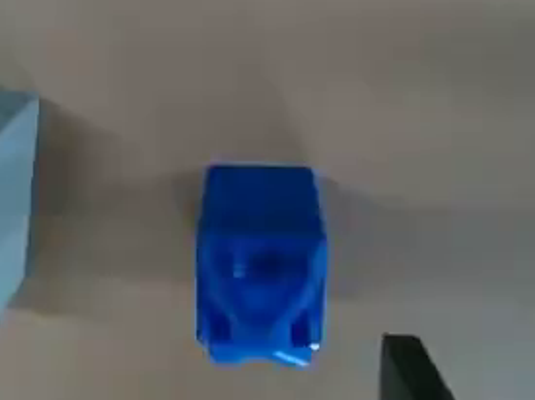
A grasp on the toy near x=261, y=263 requires a jaw opening of about 0.045 meters.
The z-distance from the camera to the toy near x=261, y=263 is 0.256 meters.
